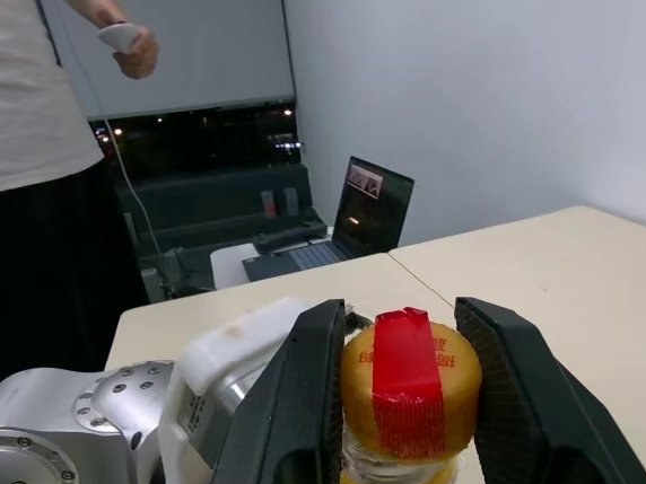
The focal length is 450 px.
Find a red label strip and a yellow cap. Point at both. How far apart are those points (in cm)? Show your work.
Red label strip: pixel (408, 397), depth ≈ 7.2 cm
Yellow cap: pixel (457, 363), depth ≈ 7.9 cm
Gap across the image ≈ 1.1 cm
Depth gap = 7.9 - 7.2 = 0.7 cm
Distance = √(gap across the image² + depth gap²) = √(1.1² + 0.7²) = 1.3 cm
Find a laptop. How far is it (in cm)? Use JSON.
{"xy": [375, 194], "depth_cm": 91.5}
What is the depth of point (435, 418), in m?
0.073
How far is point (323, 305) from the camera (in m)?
0.090
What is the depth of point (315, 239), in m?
1.050
